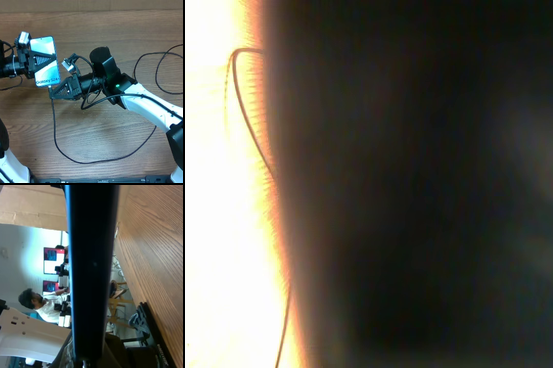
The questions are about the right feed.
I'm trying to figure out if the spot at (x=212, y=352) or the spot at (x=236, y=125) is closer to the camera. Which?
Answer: the spot at (x=212, y=352)
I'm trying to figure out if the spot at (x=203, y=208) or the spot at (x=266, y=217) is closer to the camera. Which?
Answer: the spot at (x=203, y=208)
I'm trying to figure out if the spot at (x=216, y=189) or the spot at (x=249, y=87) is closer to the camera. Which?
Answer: the spot at (x=216, y=189)
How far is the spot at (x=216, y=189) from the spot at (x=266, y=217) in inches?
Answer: 3.8 inches
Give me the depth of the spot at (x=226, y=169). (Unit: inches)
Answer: 16.0 inches
